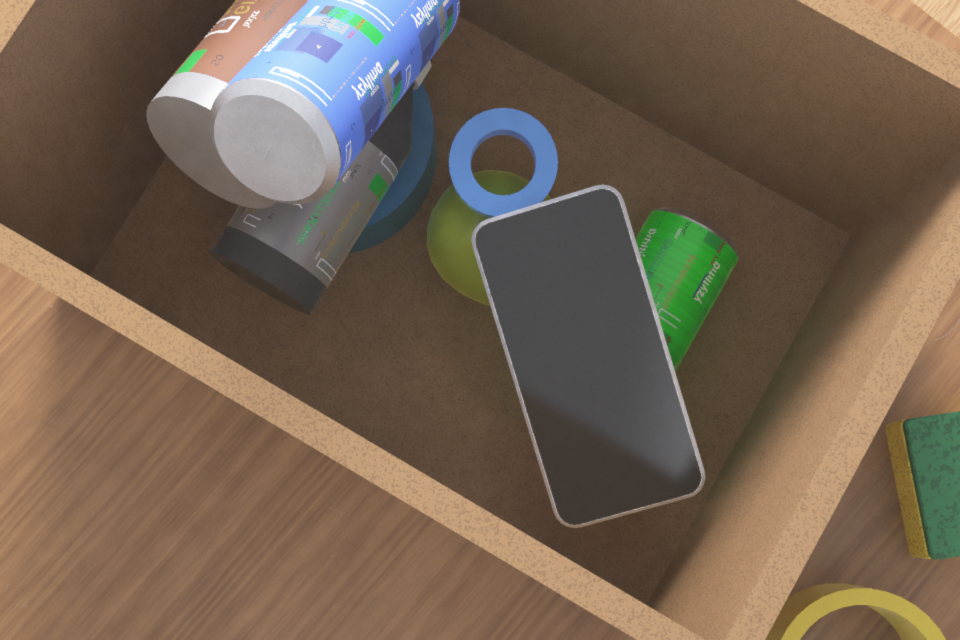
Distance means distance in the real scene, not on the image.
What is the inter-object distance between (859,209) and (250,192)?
0.32 m

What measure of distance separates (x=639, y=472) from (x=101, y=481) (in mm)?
295

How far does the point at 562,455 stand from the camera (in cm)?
62.0

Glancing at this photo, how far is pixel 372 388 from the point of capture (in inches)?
27.64

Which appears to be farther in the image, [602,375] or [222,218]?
[222,218]

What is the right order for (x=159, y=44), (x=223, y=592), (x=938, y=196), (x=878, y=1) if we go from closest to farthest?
1. (x=938, y=196)
2. (x=159, y=44)
3. (x=223, y=592)
4. (x=878, y=1)

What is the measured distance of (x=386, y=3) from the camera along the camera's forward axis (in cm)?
50.5

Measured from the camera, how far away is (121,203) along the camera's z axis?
699 millimetres

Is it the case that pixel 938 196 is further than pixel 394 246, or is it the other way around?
pixel 394 246

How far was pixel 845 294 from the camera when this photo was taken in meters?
0.63

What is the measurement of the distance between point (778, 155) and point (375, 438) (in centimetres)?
26.2

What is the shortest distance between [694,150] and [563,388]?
0.18m

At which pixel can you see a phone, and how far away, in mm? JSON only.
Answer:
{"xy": [588, 356], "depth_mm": 615}

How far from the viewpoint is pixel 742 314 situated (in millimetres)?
707

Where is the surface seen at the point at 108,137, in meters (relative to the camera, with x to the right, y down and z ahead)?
(-0.185, -0.091, 0.638)

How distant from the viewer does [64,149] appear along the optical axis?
601mm

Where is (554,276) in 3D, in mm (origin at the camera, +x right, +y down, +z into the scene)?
(36, -21, 613)

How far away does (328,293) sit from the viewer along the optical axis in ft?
2.33
